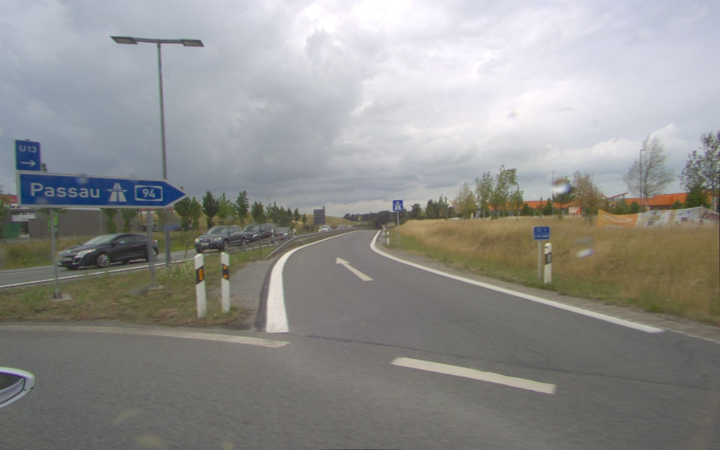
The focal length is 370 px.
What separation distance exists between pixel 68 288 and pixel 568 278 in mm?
12379

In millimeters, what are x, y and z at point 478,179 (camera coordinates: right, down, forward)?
(14332, -6116, 44606)

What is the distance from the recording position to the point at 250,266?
1378 centimetres

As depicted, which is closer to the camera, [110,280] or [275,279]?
[275,279]

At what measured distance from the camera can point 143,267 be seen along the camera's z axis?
48.2 feet

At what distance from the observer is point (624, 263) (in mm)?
11785

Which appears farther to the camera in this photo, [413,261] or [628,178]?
[628,178]

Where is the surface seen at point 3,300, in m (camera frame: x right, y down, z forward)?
(-7.82, 1.45, 8.07)

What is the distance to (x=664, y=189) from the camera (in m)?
32.9

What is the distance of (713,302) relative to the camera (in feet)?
21.0

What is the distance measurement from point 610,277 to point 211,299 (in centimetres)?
1096

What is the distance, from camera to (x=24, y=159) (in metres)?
8.04

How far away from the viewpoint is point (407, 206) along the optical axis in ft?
94.5

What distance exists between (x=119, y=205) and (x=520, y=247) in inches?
637

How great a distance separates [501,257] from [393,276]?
23.7 feet

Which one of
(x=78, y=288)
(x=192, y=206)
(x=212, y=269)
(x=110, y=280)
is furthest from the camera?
(x=192, y=206)

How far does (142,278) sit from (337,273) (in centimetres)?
587

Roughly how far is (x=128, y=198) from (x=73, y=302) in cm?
265

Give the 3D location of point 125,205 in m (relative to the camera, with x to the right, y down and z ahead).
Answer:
(-5.93, -0.63, 9.28)

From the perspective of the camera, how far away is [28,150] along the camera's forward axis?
8070mm

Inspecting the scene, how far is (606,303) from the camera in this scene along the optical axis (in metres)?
6.90

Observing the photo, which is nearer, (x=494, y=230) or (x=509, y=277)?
(x=509, y=277)

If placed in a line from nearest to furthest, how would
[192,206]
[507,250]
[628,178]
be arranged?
[507,250] < [628,178] < [192,206]
